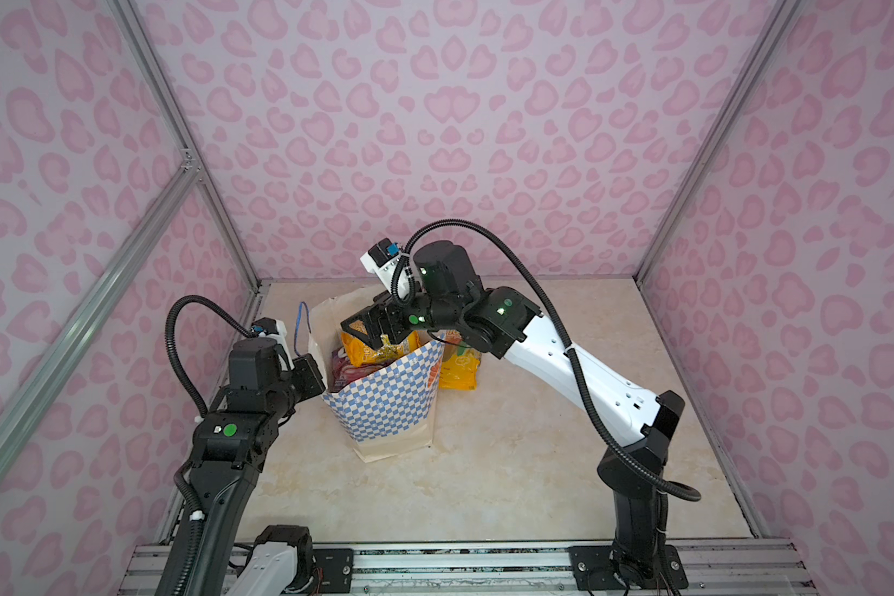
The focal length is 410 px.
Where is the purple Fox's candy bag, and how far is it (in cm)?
(343, 373), 86.9 cm
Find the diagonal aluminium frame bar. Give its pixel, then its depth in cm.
(20, 413), 52.5 cm
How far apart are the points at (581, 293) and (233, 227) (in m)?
1.001
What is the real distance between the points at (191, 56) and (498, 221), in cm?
77.4
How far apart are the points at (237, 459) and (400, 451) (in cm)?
47.2
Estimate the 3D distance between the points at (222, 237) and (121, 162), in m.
0.349
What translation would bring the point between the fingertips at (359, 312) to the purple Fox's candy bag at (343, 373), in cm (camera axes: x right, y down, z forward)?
-6.7, 12.8, 19.2
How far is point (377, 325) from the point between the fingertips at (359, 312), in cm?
9.5
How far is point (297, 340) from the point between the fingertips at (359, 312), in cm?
11.7
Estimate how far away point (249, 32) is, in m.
0.778
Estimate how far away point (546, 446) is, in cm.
90.8
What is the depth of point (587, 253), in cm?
120.4
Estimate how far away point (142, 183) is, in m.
0.799
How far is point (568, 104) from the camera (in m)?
0.888
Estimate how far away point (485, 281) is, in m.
1.225
